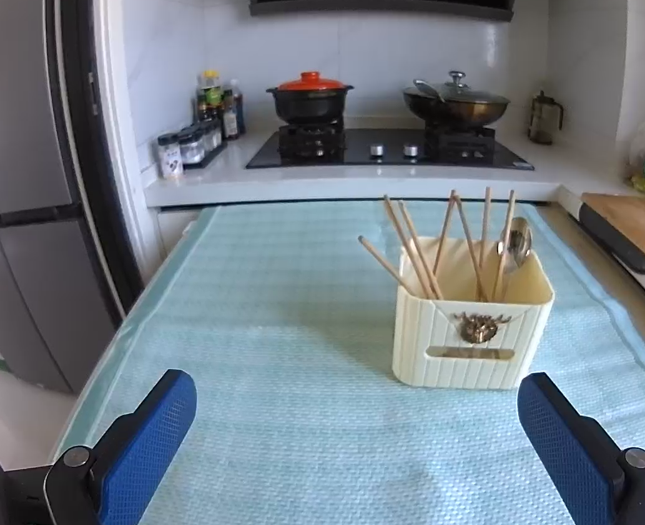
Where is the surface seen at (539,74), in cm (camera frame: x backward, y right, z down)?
(-114.6, 79.3, -70.9)

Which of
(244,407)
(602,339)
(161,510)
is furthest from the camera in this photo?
(602,339)

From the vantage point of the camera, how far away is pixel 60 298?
0.996 meters

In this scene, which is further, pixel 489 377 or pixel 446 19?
pixel 446 19

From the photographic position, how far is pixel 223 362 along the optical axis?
0.460 m

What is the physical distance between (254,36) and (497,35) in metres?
0.861

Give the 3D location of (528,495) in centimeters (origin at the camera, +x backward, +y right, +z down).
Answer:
(-27.3, 18.6, 21.8)

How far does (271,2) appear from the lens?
3.388 ft

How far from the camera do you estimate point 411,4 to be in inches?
39.89

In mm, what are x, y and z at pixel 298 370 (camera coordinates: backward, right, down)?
(-445, -30, 128)

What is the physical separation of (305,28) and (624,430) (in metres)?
1.368

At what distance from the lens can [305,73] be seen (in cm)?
100.7

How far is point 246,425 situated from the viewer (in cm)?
37.8

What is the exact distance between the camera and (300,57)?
120.5 centimetres

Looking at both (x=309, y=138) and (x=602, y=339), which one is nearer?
(x=602, y=339)

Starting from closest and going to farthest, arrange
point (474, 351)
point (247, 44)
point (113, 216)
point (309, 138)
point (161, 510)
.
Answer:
point (161, 510) → point (474, 351) → point (113, 216) → point (309, 138) → point (247, 44)

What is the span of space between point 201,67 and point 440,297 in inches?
46.54

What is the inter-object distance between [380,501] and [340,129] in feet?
3.197

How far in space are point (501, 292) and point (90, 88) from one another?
0.872m

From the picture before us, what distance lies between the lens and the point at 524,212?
79.0 cm

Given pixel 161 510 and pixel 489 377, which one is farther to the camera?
pixel 489 377

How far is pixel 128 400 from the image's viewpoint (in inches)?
15.87

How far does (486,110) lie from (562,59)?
1.585ft
